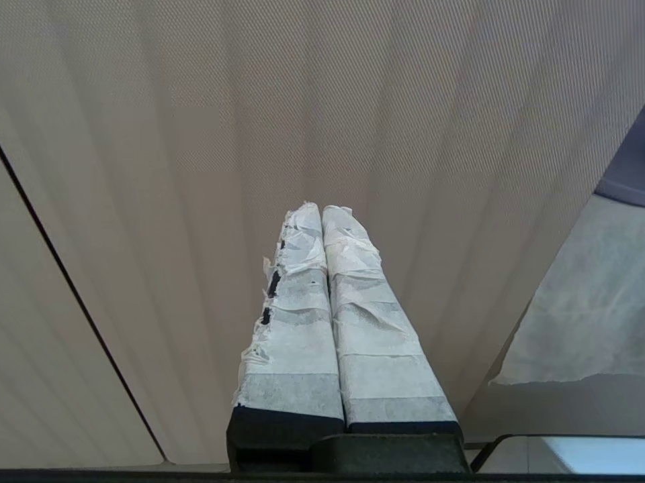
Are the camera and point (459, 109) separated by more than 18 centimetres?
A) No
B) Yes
B)
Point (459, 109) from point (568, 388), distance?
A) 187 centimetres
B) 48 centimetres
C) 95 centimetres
B)
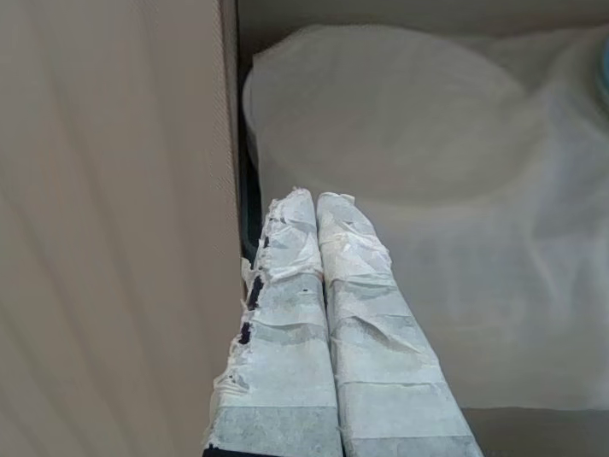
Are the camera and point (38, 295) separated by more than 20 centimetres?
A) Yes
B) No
A)
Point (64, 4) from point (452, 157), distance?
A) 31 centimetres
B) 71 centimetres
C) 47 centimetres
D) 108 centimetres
A)
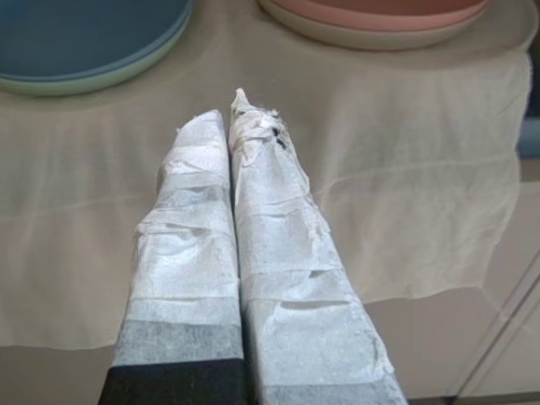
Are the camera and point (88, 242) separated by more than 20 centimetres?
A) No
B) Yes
B)
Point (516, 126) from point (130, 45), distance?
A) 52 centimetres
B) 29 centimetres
B)
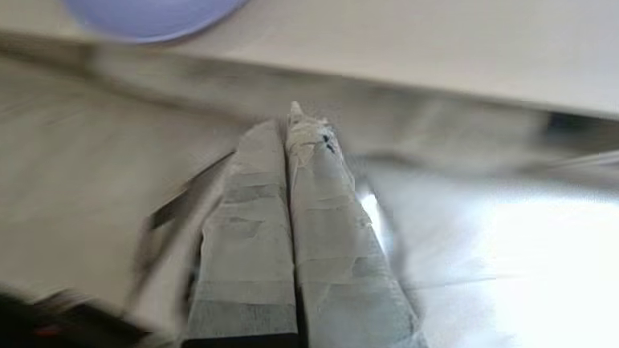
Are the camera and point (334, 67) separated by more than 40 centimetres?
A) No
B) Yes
A)
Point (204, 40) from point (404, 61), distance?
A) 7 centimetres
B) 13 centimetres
B)
